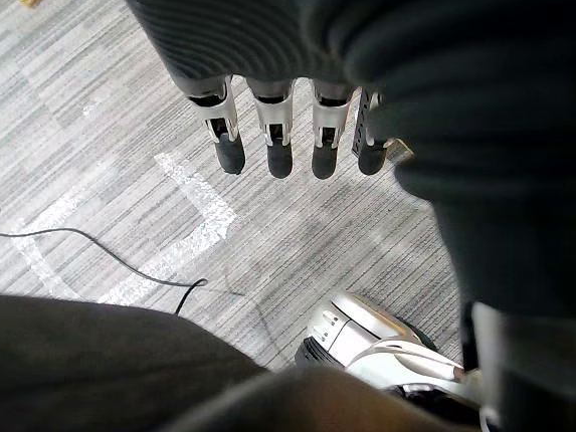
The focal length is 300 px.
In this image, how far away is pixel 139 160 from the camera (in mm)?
725

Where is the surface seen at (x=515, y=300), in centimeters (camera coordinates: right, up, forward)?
(4.8, -1.8, 6.3)

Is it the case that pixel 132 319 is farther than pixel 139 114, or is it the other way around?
pixel 139 114

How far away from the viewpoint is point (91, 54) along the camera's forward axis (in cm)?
81.9

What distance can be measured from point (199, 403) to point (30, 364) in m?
0.040

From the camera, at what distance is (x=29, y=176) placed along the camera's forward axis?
0.771m

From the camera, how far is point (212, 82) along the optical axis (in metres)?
0.096

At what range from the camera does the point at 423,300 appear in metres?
0.553

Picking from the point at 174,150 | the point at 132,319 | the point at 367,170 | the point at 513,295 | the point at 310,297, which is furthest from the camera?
the point at 174,150

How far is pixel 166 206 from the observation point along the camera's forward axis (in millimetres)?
682

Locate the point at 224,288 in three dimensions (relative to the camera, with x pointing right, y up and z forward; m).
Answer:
(-0.126, -0.146, 0.609)

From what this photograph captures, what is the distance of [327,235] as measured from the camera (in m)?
0.606

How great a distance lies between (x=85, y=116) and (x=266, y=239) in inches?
22.24

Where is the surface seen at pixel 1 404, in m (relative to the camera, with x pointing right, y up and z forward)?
(-0.061, -0.040, 0.065)

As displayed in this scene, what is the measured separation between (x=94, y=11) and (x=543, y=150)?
1116 millimetres

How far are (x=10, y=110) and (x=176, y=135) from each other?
19.16 inches

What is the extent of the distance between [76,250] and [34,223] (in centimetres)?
13.5

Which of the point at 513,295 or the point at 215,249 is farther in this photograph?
the point at 215,249

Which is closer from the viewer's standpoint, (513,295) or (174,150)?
(513,295)

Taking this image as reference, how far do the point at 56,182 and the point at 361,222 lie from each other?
2.363 ft

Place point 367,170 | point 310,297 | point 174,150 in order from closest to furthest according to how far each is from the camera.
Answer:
point 367,170, point 310,297, point 174,150

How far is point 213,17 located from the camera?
65 millimetres

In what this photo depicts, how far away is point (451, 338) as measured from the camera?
0.532 m
